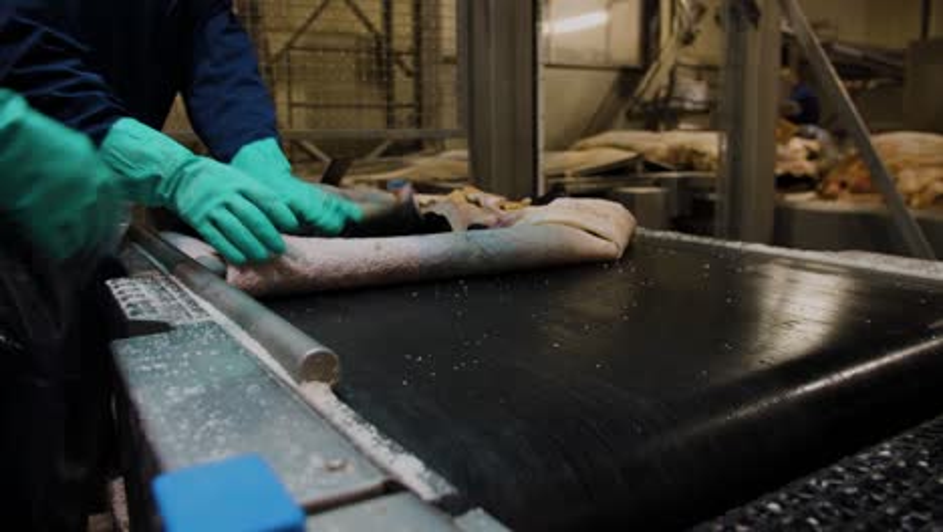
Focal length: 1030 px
Question: How far are the green rubber glove at (200, 192) and the metal pipe at (248, 315) from each other in cm?
Answer: 34.6

